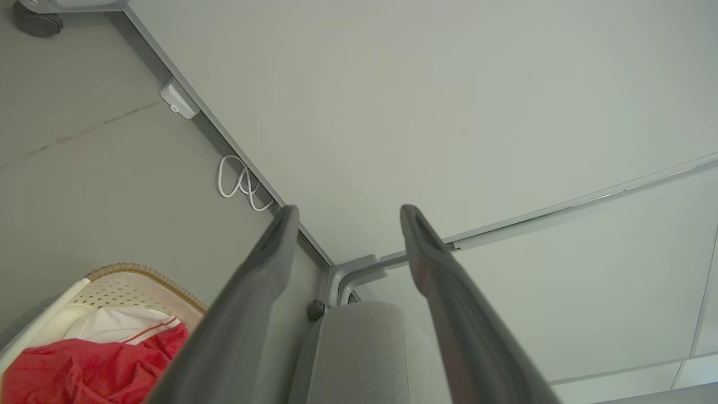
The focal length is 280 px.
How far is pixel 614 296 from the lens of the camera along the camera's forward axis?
932 mm

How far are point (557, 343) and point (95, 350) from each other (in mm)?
1480

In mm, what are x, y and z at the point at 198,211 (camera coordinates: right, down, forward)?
(-382, 42, 644)

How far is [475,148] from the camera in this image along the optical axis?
0.694 meters

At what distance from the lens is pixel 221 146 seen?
792 millimetres

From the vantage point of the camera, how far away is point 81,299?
0.361 metres

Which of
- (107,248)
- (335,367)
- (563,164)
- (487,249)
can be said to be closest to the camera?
(107,248)

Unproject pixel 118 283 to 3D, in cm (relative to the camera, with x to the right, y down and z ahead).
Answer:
(-32.7, 12.2, 35.8)

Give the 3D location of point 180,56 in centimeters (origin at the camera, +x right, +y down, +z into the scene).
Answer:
(-41.7, -32.0, 62.0)

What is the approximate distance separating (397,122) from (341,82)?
163 millimetres

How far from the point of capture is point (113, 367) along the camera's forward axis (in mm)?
338

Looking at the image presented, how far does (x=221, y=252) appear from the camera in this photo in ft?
2.169

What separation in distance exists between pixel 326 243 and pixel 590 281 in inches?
35.82

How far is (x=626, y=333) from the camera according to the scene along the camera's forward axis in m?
1.041

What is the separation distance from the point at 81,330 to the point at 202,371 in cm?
49.8

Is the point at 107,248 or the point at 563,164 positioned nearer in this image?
the point at 107,248

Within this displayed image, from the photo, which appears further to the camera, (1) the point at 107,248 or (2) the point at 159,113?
(2) the point at 159,113

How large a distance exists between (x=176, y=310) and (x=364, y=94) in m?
0.554

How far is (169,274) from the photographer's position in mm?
530

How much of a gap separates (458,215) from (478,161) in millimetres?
182

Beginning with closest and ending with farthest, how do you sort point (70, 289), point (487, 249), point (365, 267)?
point (70, 289) → point (487, 249) → point (365, 267)

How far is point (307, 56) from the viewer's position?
601 mm

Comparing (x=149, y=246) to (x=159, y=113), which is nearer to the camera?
(x=149, y=246)
